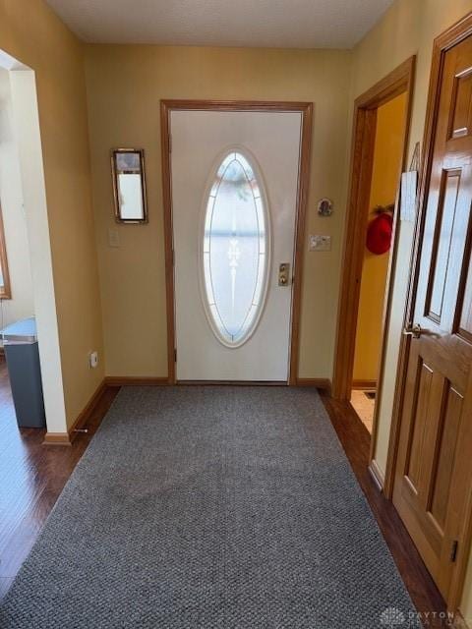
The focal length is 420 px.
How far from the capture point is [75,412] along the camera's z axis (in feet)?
8.94

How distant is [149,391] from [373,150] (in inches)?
94.9

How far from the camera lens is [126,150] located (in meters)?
2.96

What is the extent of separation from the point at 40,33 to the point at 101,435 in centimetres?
231

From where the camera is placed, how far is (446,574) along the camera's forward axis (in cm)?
153

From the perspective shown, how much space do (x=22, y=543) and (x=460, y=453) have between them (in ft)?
6.06

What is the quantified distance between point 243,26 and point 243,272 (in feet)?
5.14

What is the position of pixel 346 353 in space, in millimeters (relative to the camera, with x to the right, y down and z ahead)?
(846, 297, 3180)

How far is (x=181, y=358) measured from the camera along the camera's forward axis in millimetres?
3361

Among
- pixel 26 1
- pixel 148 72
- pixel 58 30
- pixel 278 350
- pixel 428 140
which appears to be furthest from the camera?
pixel 278 350

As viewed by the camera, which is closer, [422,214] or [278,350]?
[422,214]

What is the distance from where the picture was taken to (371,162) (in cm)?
284

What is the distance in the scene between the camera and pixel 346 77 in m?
2.89

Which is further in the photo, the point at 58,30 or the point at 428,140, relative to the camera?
the point at 58,30

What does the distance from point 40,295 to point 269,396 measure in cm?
180

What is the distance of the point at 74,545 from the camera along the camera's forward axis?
1.82 meters

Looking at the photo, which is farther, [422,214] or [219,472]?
[219,472]

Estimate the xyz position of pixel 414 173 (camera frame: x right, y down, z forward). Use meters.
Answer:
(0.80, -0.63, 1.85)

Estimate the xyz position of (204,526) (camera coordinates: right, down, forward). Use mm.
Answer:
(-149, 985, 1932)

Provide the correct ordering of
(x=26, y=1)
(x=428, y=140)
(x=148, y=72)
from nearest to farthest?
(x=428, y=140), (x=26, y=1), (x=148, y=72)

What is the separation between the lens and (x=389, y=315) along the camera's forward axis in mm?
2145

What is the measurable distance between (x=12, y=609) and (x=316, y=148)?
3.05 metres

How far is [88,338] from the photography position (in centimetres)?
299
